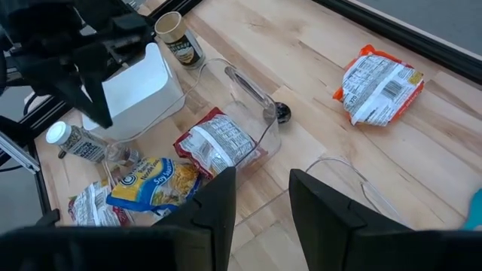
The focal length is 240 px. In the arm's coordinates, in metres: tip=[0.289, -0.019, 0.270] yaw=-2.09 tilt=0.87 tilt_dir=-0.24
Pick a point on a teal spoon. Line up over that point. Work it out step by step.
Teal spoon: pixel (469, 224)
Spot straight below the gripper: (310, 235)
Error right in the picture ~ 0.193 m
Error up in the picture ~ 0.008 m
Picture right, in the arm's axes = (cos(yaw), sin(yaw)) = (cos(-2.09), sin(-2.09)) = (-0.496, -0.868)
Picture up, in the arm's axes = (-sin(yaw), cos(yaw)) = (0.868, -0.496)
Move = error right * picture right + error up * picture up = 0.193 * (-0.496, -0.868) + 0.008 * (0.868, -0.496) = (-0.089, -0.171) m
Goal = tip + move = (0.289, -0.019) + (-0.089, -0.171) = (0.200, -0.190) m
Length of the move = sqrt((-0.089)**2 + (-0.171)**2) = 0.193 m
Lined up already (within 0.02 m)? 0.193 >= 0.02, so no
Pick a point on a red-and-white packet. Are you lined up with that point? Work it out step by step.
Red-and-white packet: pixel (216, 144)
Spot straight below the gripper: (310, 235)
Error right in the picture ~ -0.129 m
Error up in the picture ~ 0.136 m
Picture right, in the arm's axes = (cos(yaw), sin(yaw)) = (cos(-2.09), sin(-2.09)) = (-0.496, -0.868)
Picture up, in the arm's axes = (-sin(yaw), cos(yaw)) = (0.868, -0.496)
Move = error right * picture right + error up * picture up = -0.129 * (-0.496, -0.868) + 0.136 * (0.868, -0.496) = (0.182, 0.045) m
Goal = tip + move = (0.289, -0.019) + (0.182, 0.045) = (0.471, 0.026) m
Length of the move = sqrt(0.182**2 + 0.045**2) = 0.187 m
Lined up (within 0.02 m)? 0.187 >= 0.02, so no
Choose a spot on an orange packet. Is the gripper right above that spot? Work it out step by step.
Orange packet: pixel (382, 86)
Spot straight below the gripper: (310, 235)
Error right in the picture ~ 0.133 m
Error up in the picture ~ 0.203 m
Picture right, in the arm's axes = (cos(yaw), sin(yaw)) = (cos(-2.09), sin(-2.09)) = (-0.496, -0.868)
Picture up, in the arm's axes = (-sin(yaw), cos(yaw)) = (0.868, -0.496)
Move = error right * picture right + error up * picture up = 0.133 * (-0.496, -0.868) + 0.203 * (0.868, -0.496) = (0.110, -0.216) m
Goal = tip + move = (0.289, -0.019) + (0.110, -0.216) = (0.399, -0.235) m
Length of the move = sqrt(0.110**2 + (-0.216)**2) = 0.242 m
Lined up (within 0.02 m)? 0.242 >= 0.02, so no
